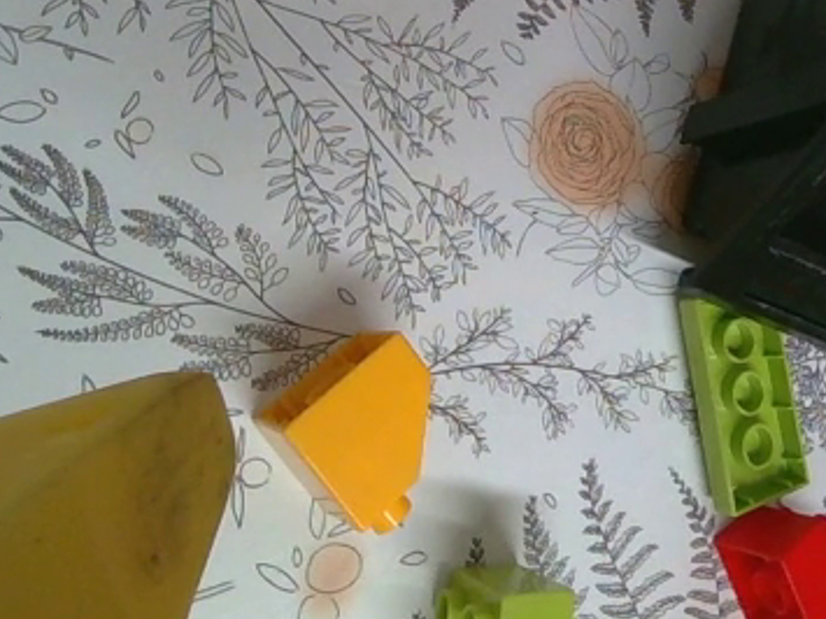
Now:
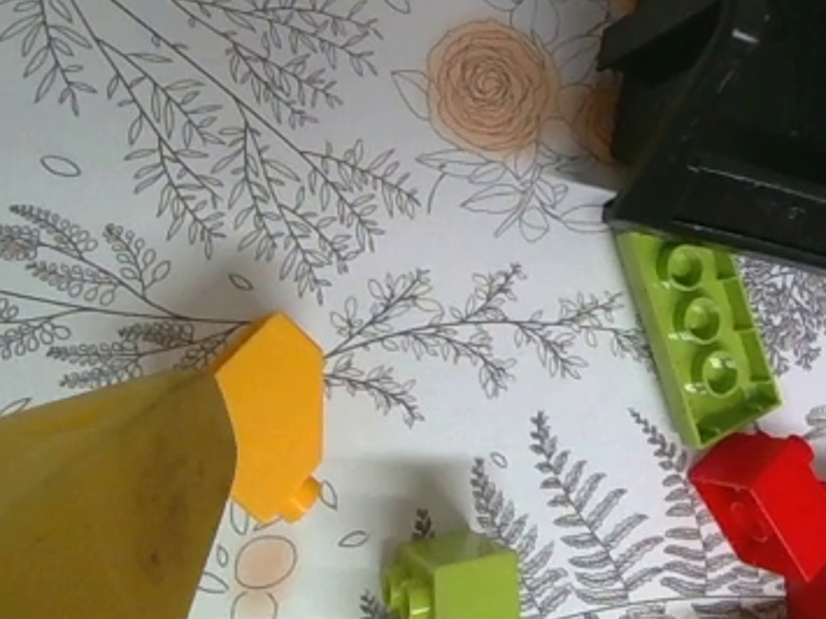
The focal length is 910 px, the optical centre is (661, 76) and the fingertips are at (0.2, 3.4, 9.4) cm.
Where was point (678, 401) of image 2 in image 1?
[718, 467]
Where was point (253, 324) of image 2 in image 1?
[356, 338]
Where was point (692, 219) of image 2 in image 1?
[760, 297]
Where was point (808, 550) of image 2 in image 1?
out of view
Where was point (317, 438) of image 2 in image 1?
[417, 457]
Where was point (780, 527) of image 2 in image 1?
[804, 601]
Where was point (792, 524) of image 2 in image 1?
[814, 601]
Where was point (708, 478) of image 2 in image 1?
[736, 545]
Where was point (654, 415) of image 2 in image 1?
[691, 477]
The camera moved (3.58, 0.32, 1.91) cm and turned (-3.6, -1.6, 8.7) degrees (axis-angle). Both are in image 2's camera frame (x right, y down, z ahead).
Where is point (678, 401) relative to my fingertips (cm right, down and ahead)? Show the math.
In image 1: (718, 467)
Lens distortion: small
With the camera's turn undone = (718, 467) rotated by (3.6, 1.6, -8.7) degrees = (795, 388)
Disparity in x = 795 - 678 = 117 px
Pixels from centre = 795 - 661 = 134 px
Depth = (focal length * move right - pixels from centre * move ahead) / disparity = (910 * 3.58 - 134 * 1.91) / 117 = (3257.8 - 255.94) / 117 = 3001.86 / 117 = 25.7 cm
Right of the camera = (x - centre x) * depth / focal length = (678 - 661) * 25.7 / 910 = 0.5 cm
Down from the camera = (y - centre y) * depth / focal length = (401 - 76) * 25.7 / 910 = 9.2 cm
Offset = (right, down, depth) - fingertips = (0.5, 9.2, 25.7) - (0.2, 3.4, 9.4) = (0.3, 5.8, 16.3) cm
Would closing now pinch that exact spot? no
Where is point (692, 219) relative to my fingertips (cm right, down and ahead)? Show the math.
In image 1: (760, 297)
Lens distortion: small
With the camera's turn undone = (760, 297) rotated by (3.6, 1.6, -8.7) degrees = (812, 219)
Disparity in x = 812 - 692 = 120 px
Pixels from centre = 812 - 661 = 151 px
Depth = (focal length * move right - pixels from centre * move ahead) / disparity = (910 * 3.58 - 151 * 1.91) / 120 = (3257.8 - 288.41) / 120 = 2969.39 / 120 = 24.7 cm
Right of the camera = (x - centre x) * depth / focal length = (692 - 661) * 24.7 / 910 = 0.8 cm
Down from the camera = (y - centre y) * depth / focal length = (219 - 76) * 24.7 / 910 = 3.9 cm
Offset = (right, down, depth) - fingertips = (0.8, 3.9, 24.7) - (0.2, 3.4, 9.4) = (0.6, 0.5, 15.3) cm
Would closing now pinch that exact spot? no
